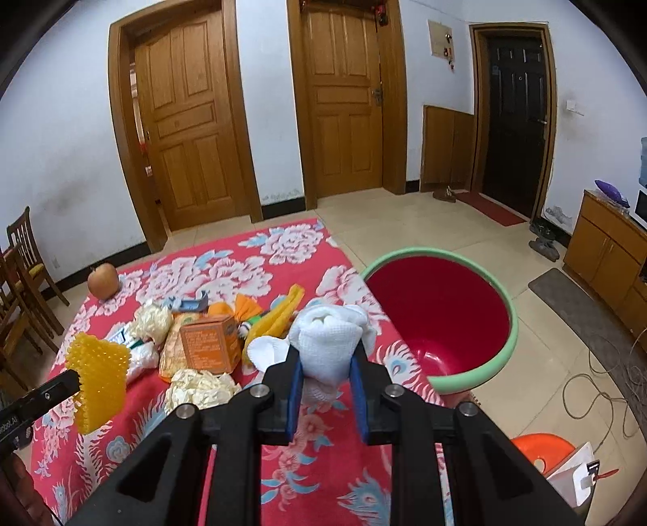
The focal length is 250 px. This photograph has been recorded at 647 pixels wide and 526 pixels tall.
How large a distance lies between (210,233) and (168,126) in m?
1.00

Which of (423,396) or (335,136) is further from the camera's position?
(335,136)

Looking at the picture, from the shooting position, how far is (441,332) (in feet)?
1.53

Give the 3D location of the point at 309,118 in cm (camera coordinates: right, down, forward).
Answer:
(-10.7, -120.0, 155.1)

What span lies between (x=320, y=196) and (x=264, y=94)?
1053 millimetres

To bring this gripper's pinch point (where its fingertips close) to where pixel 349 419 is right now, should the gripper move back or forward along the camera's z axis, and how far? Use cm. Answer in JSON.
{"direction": "forward", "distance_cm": 5.7}

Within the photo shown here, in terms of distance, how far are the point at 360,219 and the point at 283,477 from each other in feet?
5.74

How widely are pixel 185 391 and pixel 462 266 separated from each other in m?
0.41

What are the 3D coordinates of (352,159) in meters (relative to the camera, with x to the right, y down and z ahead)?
(0.253, -1.122, 2.080)

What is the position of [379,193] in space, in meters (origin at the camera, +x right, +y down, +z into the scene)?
(0.519, -0.834, 2.220)

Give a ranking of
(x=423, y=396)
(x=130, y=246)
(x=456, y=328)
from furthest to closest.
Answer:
(x=130, y=246), (x=456, y=328), (x=423, y=396)

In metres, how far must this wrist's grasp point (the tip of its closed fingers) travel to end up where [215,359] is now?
0.12

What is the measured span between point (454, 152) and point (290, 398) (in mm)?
2729

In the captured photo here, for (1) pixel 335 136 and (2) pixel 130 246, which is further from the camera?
(1) pixel 335 136

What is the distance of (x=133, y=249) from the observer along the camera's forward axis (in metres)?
1.58

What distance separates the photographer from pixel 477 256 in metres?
1.31

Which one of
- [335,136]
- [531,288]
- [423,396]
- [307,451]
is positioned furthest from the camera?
[335,136]

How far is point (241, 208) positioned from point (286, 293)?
6.087 ft

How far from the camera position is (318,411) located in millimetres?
195

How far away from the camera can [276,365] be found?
0.09m

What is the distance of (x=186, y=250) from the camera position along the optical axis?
0.45 meters

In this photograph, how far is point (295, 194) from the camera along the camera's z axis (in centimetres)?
187.0

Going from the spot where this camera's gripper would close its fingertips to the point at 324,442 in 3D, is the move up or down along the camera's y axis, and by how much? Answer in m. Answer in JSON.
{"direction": "down", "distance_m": 0.094}

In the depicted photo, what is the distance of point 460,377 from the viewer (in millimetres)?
215

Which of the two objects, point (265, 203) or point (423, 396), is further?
point (265, 203)

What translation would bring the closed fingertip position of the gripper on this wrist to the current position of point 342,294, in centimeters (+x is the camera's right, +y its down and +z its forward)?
(2.1, -2.0, 18.5)

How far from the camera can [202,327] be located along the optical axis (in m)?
0.20
